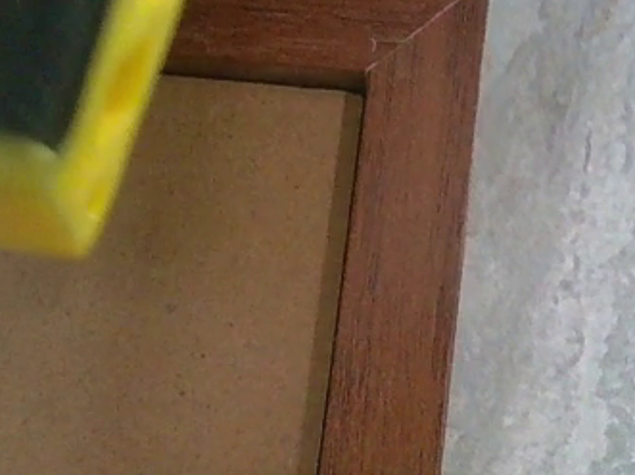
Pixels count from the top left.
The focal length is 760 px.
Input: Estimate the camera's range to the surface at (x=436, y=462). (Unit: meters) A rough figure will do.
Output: 0.10
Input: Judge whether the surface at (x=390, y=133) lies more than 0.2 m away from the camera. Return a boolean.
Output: False
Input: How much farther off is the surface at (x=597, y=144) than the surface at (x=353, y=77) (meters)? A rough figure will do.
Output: 0.03
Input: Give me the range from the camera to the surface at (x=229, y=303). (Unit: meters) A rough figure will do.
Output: 0.11
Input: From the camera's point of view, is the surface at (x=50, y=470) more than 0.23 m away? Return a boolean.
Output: False
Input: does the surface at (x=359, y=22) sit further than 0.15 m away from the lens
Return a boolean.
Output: False
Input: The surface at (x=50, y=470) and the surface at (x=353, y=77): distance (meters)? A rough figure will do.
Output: 0.07
